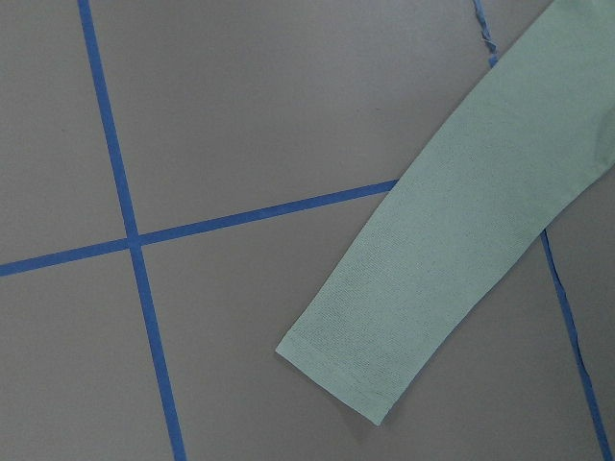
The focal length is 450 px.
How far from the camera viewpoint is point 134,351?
38.7cm

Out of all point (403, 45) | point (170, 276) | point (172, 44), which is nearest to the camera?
point (170, 276)

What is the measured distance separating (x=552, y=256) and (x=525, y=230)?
0.040 meters

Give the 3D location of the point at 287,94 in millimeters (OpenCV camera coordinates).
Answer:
(-20, -136, 439)

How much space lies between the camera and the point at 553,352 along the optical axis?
17.73 inches

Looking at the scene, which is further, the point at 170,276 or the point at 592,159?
the point at 592,159

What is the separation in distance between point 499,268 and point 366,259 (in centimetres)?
13.8

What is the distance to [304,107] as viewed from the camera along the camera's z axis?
440 millimetres

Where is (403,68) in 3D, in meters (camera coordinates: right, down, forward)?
(0.099, -0.171, 0.464)

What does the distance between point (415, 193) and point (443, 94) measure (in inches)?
4.46

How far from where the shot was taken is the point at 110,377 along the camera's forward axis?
38.2 centimetres

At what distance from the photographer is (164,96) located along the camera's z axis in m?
0.419

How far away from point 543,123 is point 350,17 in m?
0.236

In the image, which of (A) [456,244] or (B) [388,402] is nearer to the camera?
(B) [388,402]

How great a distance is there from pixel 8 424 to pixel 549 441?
0.491 m

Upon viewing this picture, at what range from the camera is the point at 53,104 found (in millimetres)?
402

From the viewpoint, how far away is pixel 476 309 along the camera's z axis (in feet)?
1.454

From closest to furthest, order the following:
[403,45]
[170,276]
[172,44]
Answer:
[170,276] < [172,44] < [403,45]

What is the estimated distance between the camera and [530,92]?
0.485 meters

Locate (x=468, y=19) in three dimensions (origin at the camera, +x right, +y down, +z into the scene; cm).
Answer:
(17.5, -23.2, 48.5)

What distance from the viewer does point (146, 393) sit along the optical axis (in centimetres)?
38.5

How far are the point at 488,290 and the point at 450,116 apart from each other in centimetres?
18.2

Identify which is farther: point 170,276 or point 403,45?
point 403,45
